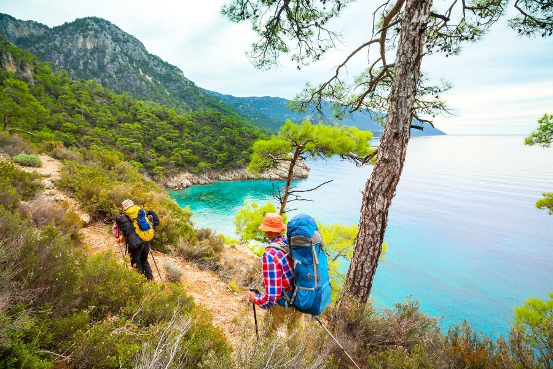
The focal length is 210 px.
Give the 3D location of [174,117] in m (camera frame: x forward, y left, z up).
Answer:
(47.00, 22.49, 14.66)

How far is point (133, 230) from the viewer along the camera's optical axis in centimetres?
375

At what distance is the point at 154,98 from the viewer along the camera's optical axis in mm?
70500

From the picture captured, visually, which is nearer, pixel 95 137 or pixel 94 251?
pixel 94 251

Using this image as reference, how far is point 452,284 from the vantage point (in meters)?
13.8

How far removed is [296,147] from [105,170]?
28.1ft

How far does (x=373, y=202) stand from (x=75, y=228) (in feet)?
18.8

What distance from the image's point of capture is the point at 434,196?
3225 cm

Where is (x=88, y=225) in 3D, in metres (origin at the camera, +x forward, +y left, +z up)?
(5.48, 4.81, -1.05)

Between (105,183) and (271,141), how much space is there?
19.1 ft

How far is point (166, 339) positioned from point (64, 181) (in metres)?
7.86

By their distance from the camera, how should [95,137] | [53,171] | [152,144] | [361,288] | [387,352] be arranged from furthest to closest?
[152,144] > [95,137] > [53,171] > [361,288] > [387,352]

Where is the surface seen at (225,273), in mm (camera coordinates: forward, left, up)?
(5777, 1370, -2399)

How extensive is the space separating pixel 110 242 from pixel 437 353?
618 cm

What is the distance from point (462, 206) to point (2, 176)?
38.3m

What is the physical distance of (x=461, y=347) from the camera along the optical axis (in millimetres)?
2172

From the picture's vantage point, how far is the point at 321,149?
668 cm

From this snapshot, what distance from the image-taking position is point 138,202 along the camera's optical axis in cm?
666

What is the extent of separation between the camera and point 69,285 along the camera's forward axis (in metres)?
2.02

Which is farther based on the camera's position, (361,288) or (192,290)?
(192,290)

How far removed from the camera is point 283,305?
87.8 inches

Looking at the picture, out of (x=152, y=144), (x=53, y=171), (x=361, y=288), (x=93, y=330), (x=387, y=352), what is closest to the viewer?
(x=93, y=330)

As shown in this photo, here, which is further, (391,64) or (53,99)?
(53,99)
